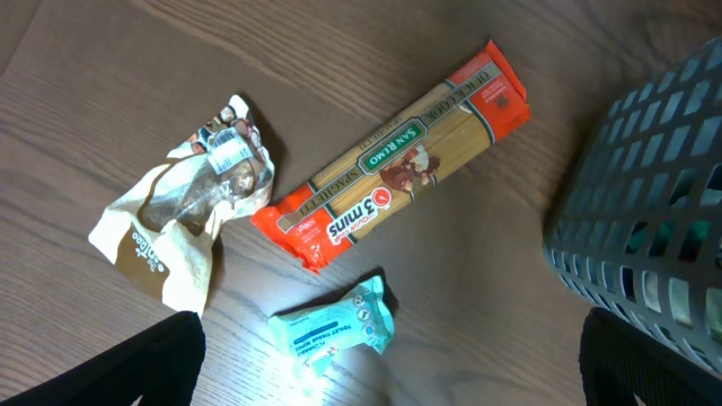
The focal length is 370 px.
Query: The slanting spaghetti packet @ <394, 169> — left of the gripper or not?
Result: No.
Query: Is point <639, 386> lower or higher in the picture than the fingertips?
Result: Lower.
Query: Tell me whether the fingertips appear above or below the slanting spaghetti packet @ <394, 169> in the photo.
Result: Below.
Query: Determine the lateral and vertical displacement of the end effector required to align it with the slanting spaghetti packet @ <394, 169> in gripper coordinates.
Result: Right: 31 mm, down: 60 mm.
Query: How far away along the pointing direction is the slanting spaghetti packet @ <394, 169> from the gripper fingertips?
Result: 277 mm.
